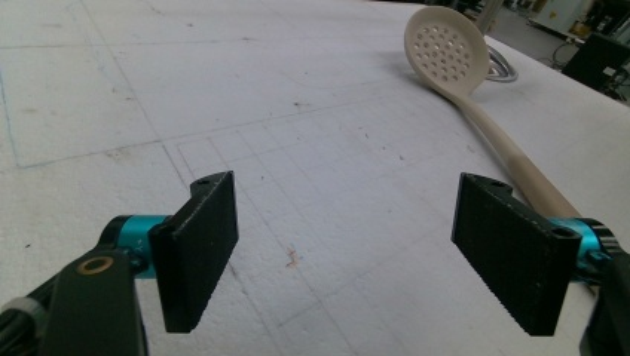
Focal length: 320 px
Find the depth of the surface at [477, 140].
29.4 centimetres

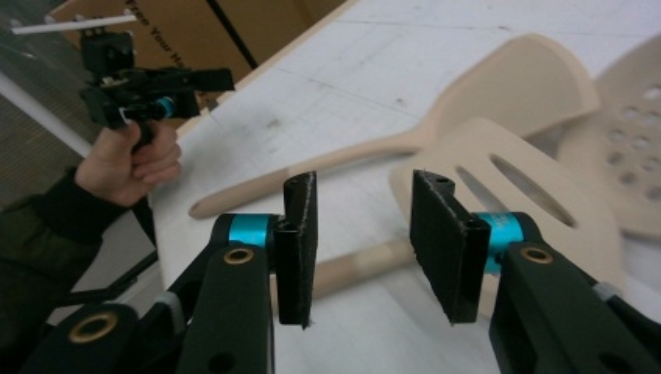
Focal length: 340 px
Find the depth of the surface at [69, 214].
33.7 centimetres

